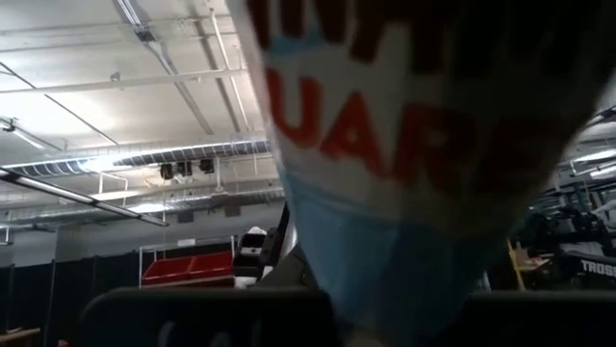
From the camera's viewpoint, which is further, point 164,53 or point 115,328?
point 164,53

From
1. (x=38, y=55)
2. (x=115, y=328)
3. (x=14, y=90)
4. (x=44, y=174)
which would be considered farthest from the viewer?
(x=44, y=174)

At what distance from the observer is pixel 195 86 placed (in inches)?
126.97

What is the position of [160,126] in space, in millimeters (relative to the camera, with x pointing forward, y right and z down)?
(3778, -1824, -602)

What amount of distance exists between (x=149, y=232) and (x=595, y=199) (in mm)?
5965

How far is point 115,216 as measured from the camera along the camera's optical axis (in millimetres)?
4737

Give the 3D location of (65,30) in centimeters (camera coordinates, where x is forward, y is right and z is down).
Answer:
(241.3, -191.1, -114.0)

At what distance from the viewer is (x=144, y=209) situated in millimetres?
4673

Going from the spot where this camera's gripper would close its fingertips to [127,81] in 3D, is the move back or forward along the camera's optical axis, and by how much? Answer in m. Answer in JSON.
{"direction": "forward", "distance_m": 2.726}

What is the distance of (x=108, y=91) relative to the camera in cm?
312.6

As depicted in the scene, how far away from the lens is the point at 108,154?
149.11 inches

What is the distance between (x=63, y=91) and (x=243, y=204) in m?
2.709

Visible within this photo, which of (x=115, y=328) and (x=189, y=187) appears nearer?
(x=115, y=328)

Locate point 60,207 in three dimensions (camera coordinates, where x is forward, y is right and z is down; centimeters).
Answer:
(459.5, -372.6, 47.0)

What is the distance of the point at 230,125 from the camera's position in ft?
12.872

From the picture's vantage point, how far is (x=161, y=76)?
9.442 feet

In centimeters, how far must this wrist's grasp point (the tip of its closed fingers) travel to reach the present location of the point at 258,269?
24.8

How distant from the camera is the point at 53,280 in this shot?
397.9cm

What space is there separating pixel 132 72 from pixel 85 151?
5.119ft

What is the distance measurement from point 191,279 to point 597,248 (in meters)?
4.479

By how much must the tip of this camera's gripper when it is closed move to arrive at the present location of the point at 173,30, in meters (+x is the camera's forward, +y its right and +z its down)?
(2.407, -1.120, -1.205)

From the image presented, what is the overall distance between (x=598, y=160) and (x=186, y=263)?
576.3cm

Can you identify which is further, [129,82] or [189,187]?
[189,187]

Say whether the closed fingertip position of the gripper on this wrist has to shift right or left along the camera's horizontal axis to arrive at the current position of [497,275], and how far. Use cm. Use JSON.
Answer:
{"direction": "right", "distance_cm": 31.9}

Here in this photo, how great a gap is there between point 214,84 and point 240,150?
1.030 meters

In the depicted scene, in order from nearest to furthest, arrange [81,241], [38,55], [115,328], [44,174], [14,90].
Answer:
[115,328] < [38,55] < [14,90] < [44,174] < [81,241]

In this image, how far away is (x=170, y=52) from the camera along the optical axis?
2723mm
